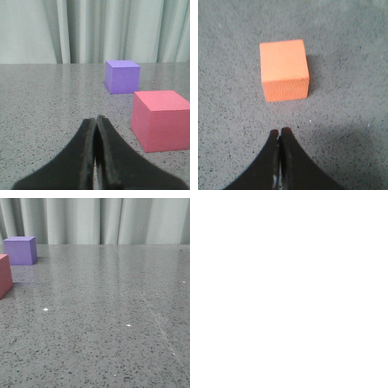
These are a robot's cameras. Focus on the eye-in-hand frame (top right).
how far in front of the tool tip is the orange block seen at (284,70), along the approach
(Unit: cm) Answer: 13.7
